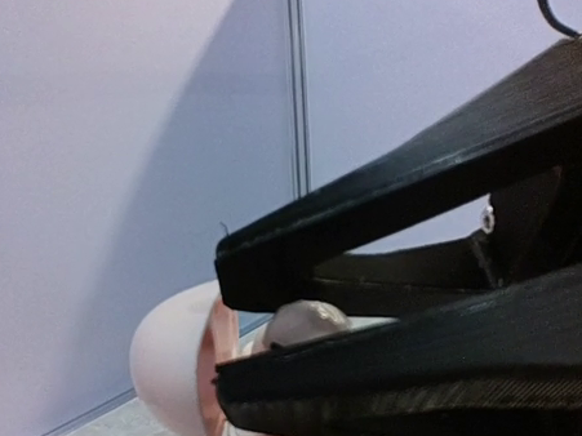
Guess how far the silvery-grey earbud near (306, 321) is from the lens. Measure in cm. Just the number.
7.2
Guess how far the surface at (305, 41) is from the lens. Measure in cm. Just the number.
96.4
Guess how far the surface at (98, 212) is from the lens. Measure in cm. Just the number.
62.5
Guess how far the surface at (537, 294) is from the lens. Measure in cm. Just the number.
4.5
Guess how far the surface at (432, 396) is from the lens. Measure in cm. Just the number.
4.6
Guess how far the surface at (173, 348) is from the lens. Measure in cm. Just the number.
6.5
